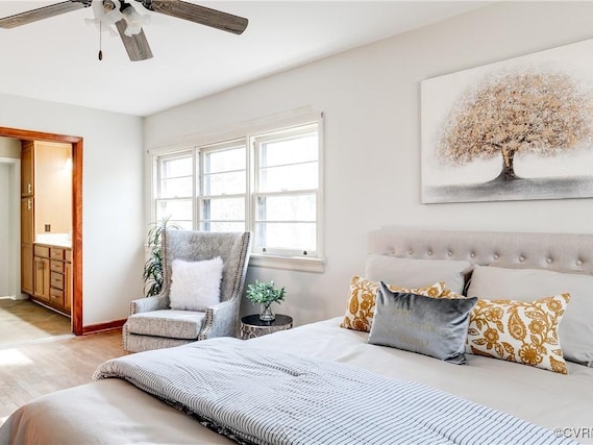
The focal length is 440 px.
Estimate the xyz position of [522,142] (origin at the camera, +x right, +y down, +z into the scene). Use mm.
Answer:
(1214, -432, 2396)

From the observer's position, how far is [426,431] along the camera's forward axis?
3.81 feet

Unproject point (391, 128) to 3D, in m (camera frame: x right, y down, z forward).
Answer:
(0.64, -0.63, 2.98)

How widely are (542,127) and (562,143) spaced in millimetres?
127

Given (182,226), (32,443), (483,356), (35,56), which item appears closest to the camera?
(32,443)

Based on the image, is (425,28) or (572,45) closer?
(572,45)

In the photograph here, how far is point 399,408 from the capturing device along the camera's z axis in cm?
128

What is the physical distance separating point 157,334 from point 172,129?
94.3 inches

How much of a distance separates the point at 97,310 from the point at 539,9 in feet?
15.7

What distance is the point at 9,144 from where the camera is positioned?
6396 mm

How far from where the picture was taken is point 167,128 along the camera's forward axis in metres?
4.91

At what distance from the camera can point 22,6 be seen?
2465 mm

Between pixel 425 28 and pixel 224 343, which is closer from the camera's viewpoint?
pixel 224 343

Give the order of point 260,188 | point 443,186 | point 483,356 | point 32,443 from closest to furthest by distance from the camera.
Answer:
1. point 32,443
2. point 483,356
3. point 443,186
4. point 260,188

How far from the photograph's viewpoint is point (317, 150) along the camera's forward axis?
139 inches

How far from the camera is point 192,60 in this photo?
3.38 metres

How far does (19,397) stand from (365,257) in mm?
2599

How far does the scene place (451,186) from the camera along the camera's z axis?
268cm

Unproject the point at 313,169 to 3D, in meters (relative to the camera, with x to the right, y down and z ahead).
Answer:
(0.13, -0.43, 3.57)

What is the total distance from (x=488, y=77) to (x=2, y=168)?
688cm

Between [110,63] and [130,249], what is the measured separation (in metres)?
2.38

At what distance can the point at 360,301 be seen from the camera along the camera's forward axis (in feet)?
8.02

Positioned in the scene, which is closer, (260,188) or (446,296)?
(446,296)
